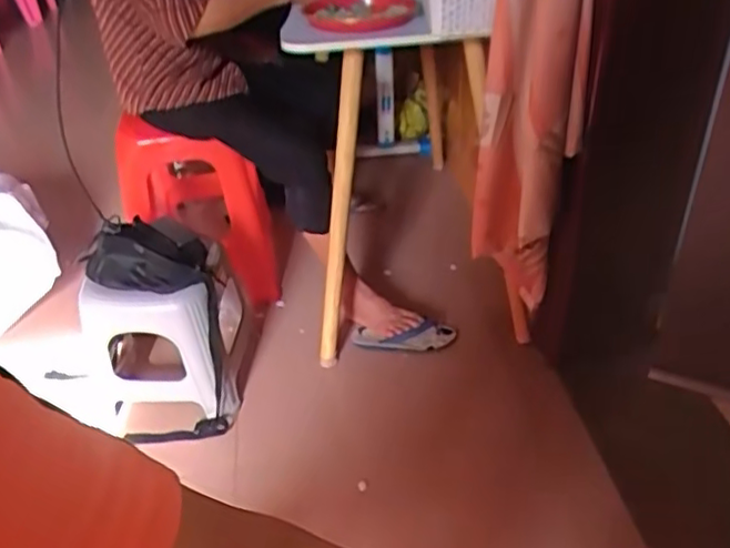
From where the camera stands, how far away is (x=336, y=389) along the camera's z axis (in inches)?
64.90

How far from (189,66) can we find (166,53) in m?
0.053

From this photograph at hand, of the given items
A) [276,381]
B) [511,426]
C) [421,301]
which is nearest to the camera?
[511,426]

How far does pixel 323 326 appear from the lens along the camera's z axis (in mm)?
1575

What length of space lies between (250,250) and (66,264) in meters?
0.462

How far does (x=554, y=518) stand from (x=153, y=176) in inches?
50.08

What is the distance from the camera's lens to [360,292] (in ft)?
5.323

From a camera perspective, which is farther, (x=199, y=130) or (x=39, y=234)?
(x=39, y=234)

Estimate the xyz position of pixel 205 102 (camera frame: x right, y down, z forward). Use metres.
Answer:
(-0.324, -0.349, 1.386)

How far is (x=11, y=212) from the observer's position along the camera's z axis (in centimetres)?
163.3

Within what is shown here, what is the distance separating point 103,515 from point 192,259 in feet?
3.592

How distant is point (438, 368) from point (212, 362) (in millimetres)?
540

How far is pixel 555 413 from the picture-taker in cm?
150.1

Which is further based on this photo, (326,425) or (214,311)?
(326,425)

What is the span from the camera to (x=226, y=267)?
138.4cm

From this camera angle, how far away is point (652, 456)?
4.581 ft

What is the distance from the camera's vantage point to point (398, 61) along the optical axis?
7.582 ft

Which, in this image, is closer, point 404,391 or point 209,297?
point 209,297

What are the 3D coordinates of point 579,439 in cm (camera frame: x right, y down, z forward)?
(46.5, 36.0, 147.8)

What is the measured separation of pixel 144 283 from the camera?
125.0 centimetres

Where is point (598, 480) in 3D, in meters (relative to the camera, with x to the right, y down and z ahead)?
(0.496, 0.440, 1.448)

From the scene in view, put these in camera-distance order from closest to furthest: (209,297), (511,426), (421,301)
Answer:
(209,297) < (511,426) < (421,301)

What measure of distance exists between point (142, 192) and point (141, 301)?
0.381 m
